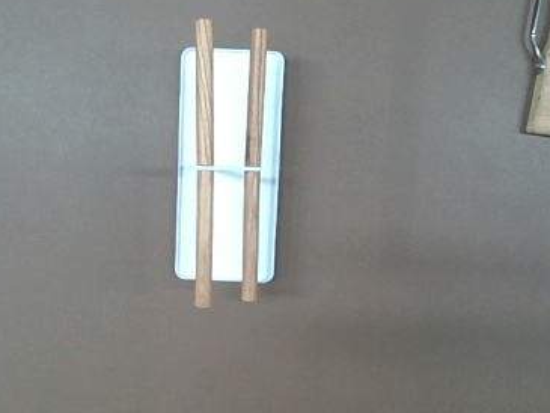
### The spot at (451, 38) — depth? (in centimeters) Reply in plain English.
It's roughly 62.7 centimetres from the lens.

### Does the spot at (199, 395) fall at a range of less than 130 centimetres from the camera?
Yes

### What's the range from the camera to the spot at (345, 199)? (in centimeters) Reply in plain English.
Roughly 63.3 centimetres.

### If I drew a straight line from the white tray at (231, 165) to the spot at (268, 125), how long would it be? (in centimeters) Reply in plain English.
That's roughly 7.6 centimetres.

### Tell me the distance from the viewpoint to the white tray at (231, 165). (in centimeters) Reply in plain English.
I'd estimate 55.7 centimetres.

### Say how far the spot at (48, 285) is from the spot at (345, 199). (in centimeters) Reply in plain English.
Roughly 33.6 centimetres in a straight line.

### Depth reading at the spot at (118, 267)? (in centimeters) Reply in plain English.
About 62.8 centimetres.

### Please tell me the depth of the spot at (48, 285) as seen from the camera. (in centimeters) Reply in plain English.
Close to 62.5 centimetres.

